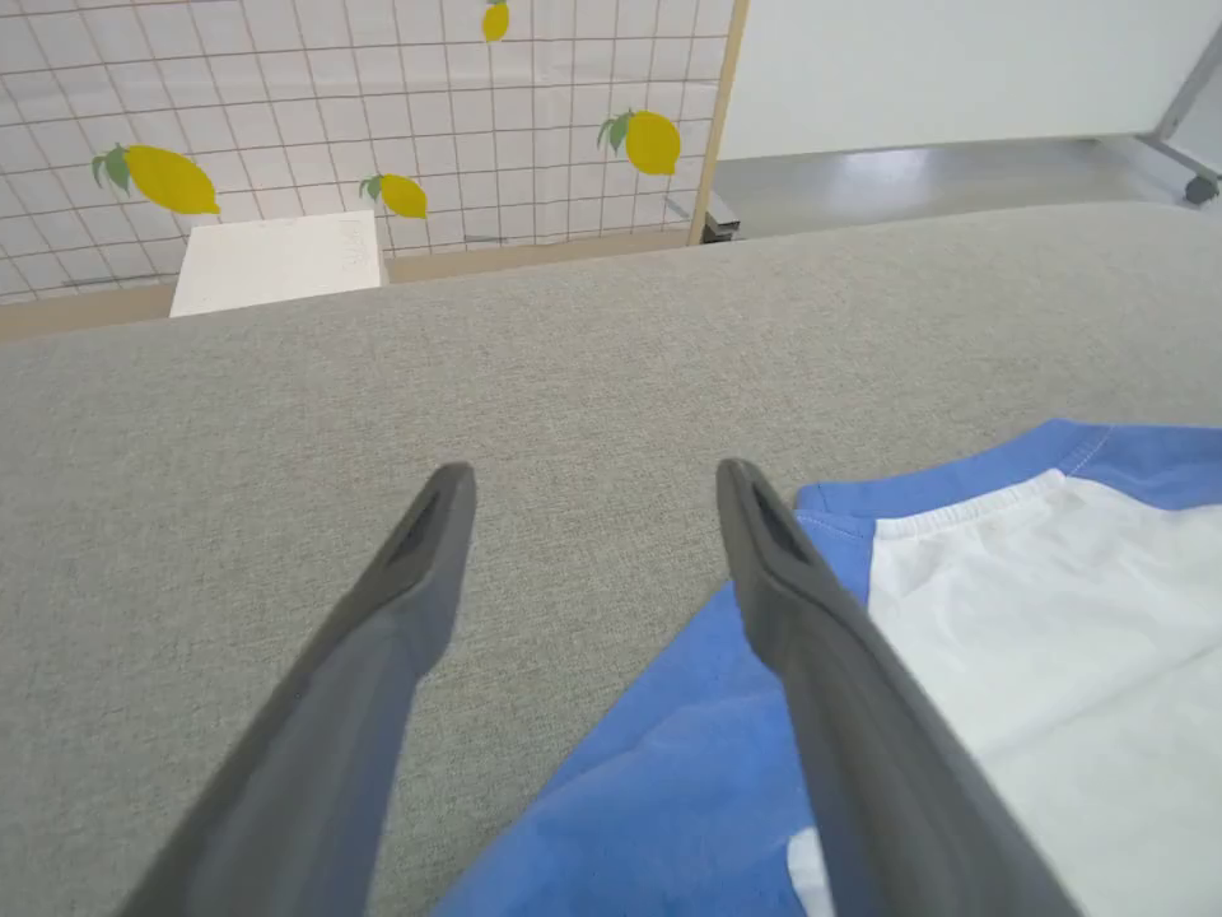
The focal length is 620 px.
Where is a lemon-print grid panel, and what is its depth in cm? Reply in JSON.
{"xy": [273, 102], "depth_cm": 67.2}
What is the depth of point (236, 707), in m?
0.19
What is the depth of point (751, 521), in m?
0.09
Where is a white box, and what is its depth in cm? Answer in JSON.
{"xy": [280, 261], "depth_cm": 71.8}
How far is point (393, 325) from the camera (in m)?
0.32
